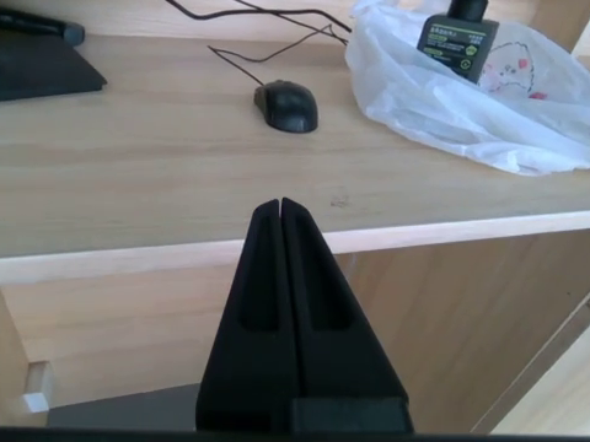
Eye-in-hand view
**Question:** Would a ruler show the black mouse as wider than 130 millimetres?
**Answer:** Nope

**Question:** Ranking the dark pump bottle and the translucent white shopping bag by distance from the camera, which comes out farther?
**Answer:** The dark pump bottle

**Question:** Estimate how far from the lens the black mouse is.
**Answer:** 376 millimetres

